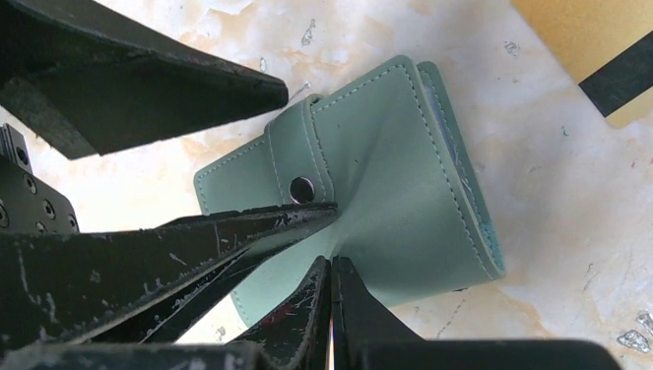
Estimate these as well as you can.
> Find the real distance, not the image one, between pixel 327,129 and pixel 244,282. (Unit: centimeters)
7.3 centimeters
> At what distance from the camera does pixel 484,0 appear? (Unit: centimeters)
13.9 centimeters
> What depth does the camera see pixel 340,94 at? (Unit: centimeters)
14.8 centimeters
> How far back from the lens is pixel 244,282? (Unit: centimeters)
17.5 centimeters
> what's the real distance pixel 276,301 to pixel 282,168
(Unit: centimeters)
5.3 centimeters
